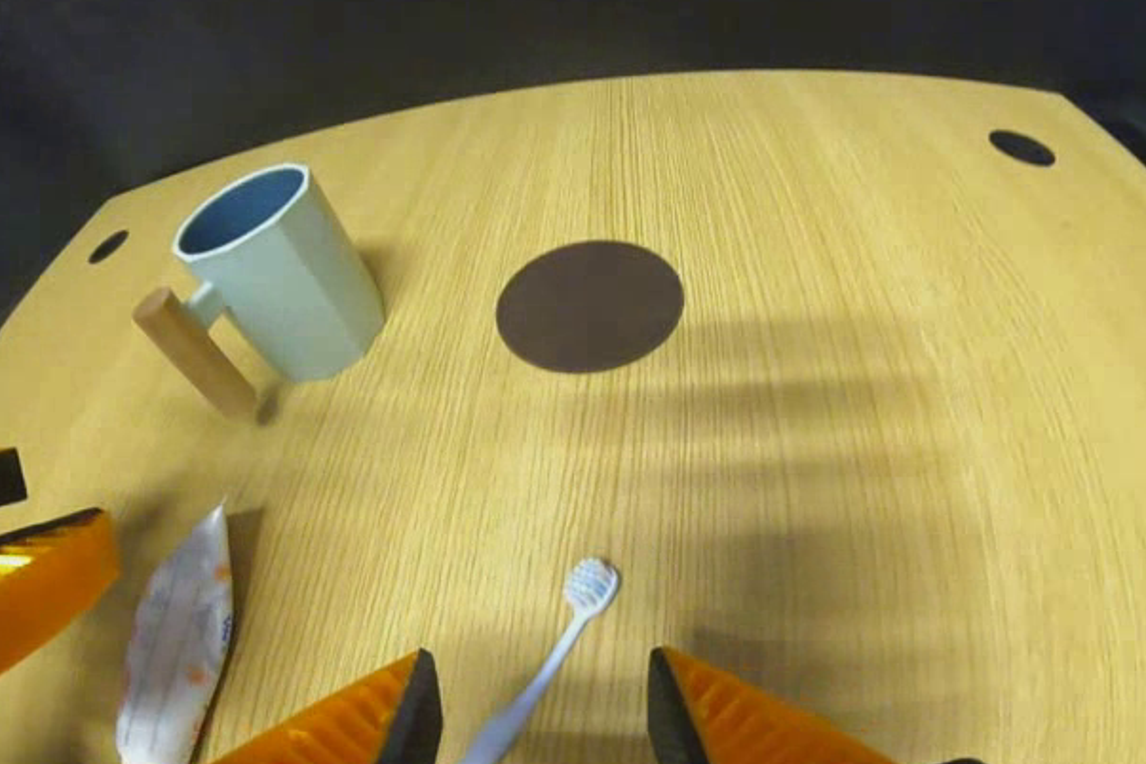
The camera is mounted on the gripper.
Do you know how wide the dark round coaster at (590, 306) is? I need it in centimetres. 9.2 centimetres
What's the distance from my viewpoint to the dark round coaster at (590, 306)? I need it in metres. 0.290 metres
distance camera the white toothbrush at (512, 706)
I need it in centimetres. 18.3 centimetres
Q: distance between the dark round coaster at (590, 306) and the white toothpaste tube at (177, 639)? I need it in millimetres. 250 millimetres
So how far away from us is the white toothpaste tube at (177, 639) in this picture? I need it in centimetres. 19.6 centimetres
